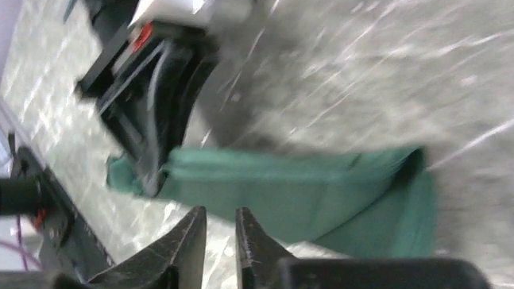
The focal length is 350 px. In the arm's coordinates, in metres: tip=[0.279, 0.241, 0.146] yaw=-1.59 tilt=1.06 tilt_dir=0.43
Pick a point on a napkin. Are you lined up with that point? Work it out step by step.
Napkin: pixel (304, 192)
Spot straight below the gripper: (332, 202)
Error right in the picture: about -0.019 m
Error up in the picture: about 0.007 m
Picture right, in the arm's axes = (cos(yaw), sin(yaw)) = (cos(-1.59), sin(-1.59)) = (-0.019, -1.000)
Picture up, in the arm's axes = (-sin(yaw), cos(yaw)) = (1.000, -0.019)
Move = error right * picture right + error up * picture up = -0.019 * (-0.019, -1.000) + 0.007 * (1.000, -0.019) = (0.007, 0.019) m
Goal = tip + move = (0.279, 0.241) + (0.007, 0.019) = (0.286, 0.260) m
Distance to move = sqrt(0.007^2 + 0.019^2) = 0.02025 m
Lined up (within 0.02 m)? 0.02025 >= 0.02, so no
